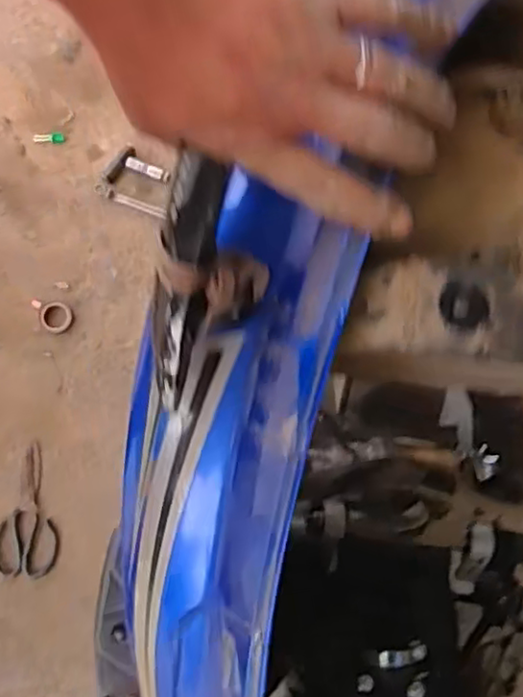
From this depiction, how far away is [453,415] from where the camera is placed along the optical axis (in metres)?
0.74

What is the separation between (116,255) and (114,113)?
0.840 ft

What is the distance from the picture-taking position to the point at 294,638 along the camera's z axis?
2.383 feet

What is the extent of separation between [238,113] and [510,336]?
0.18 m

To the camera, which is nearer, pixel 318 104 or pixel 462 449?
pixel 318 104

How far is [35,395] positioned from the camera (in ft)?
3.51

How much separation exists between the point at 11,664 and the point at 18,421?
36.6 centimetres

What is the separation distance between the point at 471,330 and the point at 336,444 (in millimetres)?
405

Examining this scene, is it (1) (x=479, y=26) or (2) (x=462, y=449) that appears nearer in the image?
(1) (x=479, y=26)

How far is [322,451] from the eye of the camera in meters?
0.73

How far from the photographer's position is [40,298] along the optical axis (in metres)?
1.07

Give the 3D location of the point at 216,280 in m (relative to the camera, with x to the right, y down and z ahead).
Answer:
(-0.024, -0.037, 0.335)

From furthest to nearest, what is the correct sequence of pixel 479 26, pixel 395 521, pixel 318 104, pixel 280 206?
pixel 395 521
pixel 280 206
pixel 479 26
pixel 318 104

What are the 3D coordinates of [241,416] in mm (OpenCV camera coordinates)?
(-13, 37, 384)

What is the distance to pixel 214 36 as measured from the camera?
0.811 feet

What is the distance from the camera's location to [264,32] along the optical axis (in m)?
0.26

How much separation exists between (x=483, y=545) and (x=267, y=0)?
0.59 metres

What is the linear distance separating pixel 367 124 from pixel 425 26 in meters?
0.05

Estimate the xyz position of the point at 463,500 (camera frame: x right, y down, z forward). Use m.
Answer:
(0.183, 0.135, 0.637)

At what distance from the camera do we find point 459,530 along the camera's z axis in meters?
0.67

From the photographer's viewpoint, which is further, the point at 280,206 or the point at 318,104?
the point at 280,206

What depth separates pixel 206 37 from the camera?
246mm

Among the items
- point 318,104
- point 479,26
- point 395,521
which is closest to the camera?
point 318,104
